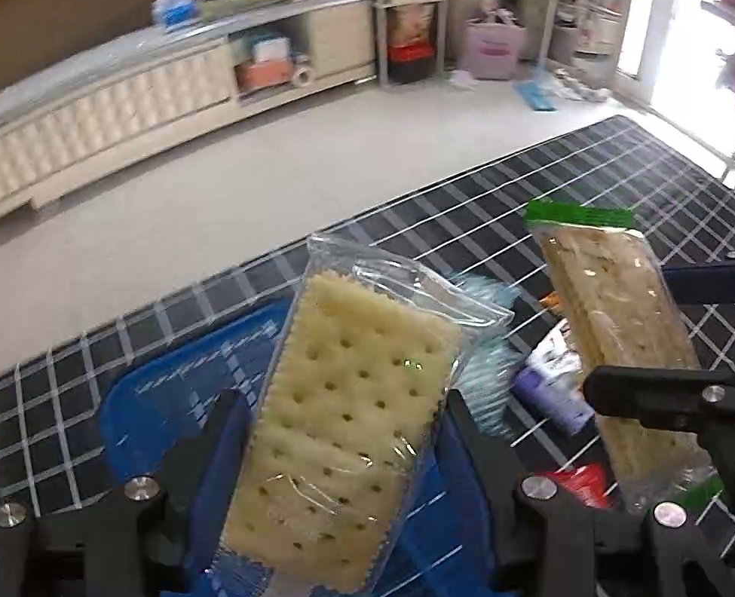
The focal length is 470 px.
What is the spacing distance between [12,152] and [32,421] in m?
1.168

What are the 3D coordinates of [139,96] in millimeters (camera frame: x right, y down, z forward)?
(-716, -639, 1245)

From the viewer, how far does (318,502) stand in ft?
0.368

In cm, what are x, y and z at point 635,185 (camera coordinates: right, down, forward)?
(42.5, -17.1, 62.9)

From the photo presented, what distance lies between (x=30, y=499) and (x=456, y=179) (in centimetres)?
65.7

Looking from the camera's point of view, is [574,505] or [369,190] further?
[369,190]

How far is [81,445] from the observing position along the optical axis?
382 mm

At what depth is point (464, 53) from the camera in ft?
5.580

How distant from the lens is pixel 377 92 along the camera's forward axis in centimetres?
169.2

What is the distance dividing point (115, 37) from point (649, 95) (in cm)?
220.5

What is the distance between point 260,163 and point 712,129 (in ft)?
6.179

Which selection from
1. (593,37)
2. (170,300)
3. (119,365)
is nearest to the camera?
(119,365)

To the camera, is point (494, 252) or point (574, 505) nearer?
point (574, 505)

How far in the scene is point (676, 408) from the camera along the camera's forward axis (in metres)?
0.111

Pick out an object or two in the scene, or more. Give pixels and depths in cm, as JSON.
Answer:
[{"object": "blue plastic basket", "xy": [148, 406], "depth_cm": 31.0}]

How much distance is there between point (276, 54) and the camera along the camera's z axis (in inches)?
56.68

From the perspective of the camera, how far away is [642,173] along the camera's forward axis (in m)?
0.650

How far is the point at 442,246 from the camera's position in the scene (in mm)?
546
